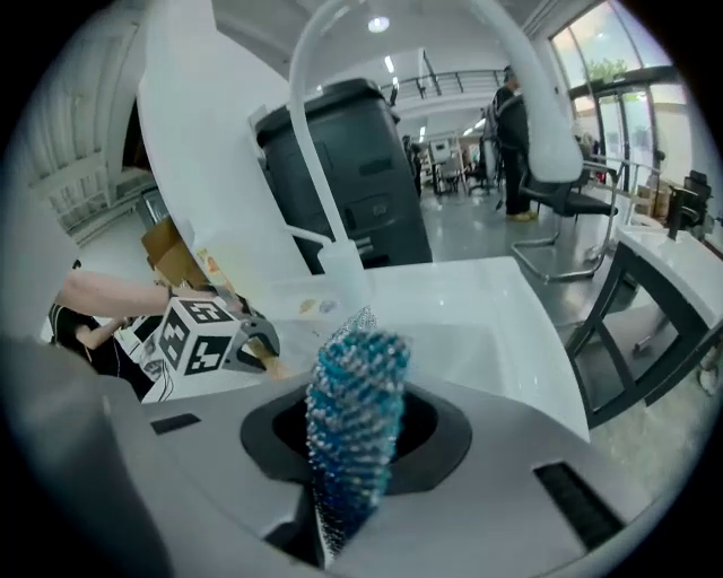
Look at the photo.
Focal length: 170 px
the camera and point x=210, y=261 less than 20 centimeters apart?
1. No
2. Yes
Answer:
1
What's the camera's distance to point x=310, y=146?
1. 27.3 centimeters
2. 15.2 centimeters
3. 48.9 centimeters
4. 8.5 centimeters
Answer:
2
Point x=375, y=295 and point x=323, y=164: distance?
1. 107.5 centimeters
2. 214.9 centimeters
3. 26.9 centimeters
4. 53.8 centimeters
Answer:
4
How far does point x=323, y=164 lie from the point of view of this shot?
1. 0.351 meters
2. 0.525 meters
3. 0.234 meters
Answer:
2
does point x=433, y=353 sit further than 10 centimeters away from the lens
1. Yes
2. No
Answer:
1
